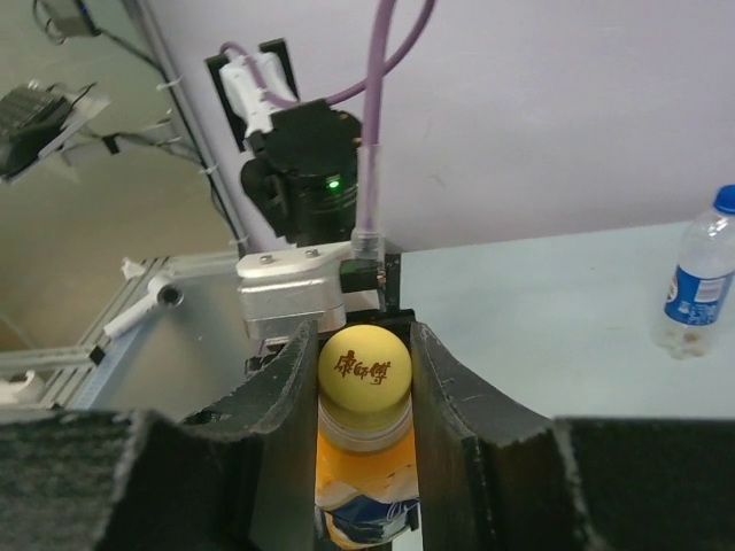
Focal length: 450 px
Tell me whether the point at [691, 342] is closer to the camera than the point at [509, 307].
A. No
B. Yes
B. Yes
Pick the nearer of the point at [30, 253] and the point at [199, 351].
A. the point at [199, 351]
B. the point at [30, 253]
A. the point at [199, 351]
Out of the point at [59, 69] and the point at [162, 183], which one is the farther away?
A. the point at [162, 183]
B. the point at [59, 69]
A. the point at [162, 183]
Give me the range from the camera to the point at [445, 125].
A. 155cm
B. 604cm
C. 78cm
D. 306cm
C. 78cm
